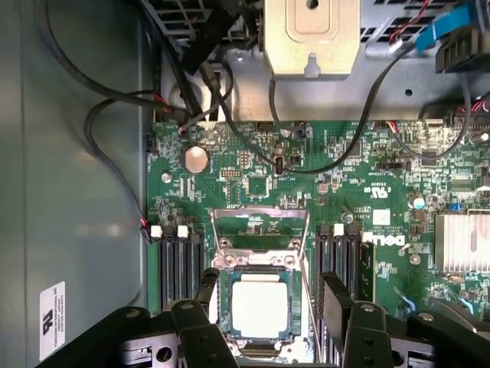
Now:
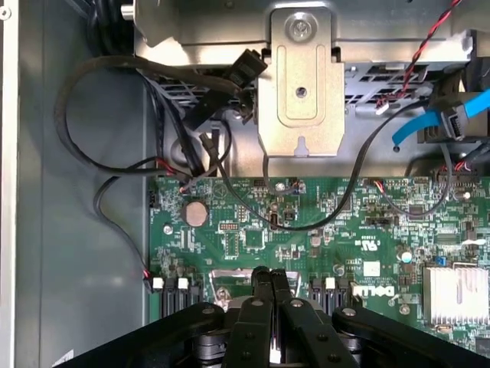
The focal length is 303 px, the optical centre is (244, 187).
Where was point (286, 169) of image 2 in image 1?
[292, 112]
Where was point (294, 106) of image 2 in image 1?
[304, 18]
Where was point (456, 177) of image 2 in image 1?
[473, 119]
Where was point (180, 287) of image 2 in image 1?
[180, 235]
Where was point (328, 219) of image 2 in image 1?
[337, 163]
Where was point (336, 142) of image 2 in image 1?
[350, 59]
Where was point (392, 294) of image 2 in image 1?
[402, 243]
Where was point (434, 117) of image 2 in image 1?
[466, 13]
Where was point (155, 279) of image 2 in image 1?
[153, 227]
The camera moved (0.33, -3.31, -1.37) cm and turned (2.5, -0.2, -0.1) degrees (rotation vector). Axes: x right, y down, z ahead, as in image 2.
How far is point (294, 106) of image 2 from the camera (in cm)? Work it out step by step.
In image 1: (304, 18)
Lens distortion: small
Without the rotation = (304, 18) rotated by (-2.5, 0.2, 0.1) degrees = (304, 35)
Parallax in y = 35 - 106 = -71 px
Pixels from centre = 35 - 187 = -152 px
Depth = (focal length * move down - pixels from centre * move ahead) / parallax = (303 * (-3.31) - (-152) * (-1.37)) / (-71) = (-1002.93 - 208.24) / (-71) = -1211.17 / (-71) = 17.1 cm
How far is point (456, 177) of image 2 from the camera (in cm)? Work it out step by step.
In image 1: (473, 119)
Lens distortion: small
Without the rotation = (473, 119) rotated by (-2.5, 0.2, 0.1) degrees = (473, 133)
Parallax in y = 133 - 177 = -44 px
Pixels from centre = 133 - 187 = -54 px
Depth = (focal length * move down - pixels from centre * move ahead) / parallax = (303 * (-3.31) - (-54) * (-1.37)) / (-44) = (-1002.93 - 73.98) / (-44) = -1076.91 / (-44) = 24.5 cm
